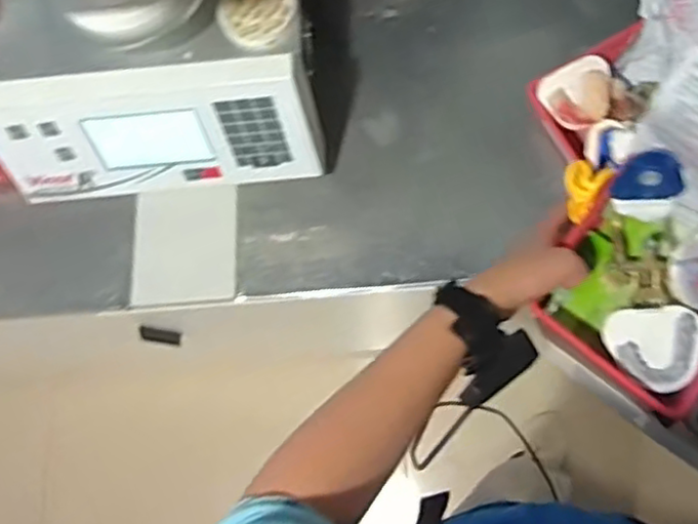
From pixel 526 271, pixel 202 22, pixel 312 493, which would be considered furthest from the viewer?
pixel 202 22

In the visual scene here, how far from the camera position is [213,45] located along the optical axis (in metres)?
0.725

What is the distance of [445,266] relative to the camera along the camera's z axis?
74.3 centimetres

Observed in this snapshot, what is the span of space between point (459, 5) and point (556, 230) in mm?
374

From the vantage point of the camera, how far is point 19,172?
788 millimetres

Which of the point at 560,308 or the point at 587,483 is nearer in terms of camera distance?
the point at 560,308

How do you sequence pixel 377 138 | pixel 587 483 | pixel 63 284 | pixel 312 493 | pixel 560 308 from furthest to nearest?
pixel 587 483 > pixel 63 284 > pixel 377 138 > pixel 560 308 > pixel 312 493

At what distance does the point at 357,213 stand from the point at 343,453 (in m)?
0.372

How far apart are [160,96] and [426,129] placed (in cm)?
28.1

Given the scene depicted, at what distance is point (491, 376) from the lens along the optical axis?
1.721ft

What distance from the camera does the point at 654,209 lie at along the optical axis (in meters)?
0.570

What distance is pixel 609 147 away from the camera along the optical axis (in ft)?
2.190

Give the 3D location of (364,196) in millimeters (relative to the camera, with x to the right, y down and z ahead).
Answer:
(20, -75, 779)

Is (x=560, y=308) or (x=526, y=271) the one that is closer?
(x=526, y=271)

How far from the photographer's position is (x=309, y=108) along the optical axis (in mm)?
711

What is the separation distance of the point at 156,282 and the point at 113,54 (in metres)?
0.251

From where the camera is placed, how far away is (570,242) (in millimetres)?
563

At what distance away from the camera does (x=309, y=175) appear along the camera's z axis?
75.6cm

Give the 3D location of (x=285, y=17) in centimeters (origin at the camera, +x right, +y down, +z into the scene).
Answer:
(-6.2, -24.9, 70.0)

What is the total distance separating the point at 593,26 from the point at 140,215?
589mm

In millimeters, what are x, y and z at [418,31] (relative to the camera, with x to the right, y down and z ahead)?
(86, -281, 811)

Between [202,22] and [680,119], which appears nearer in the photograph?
[680,119]

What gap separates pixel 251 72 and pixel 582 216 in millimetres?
350
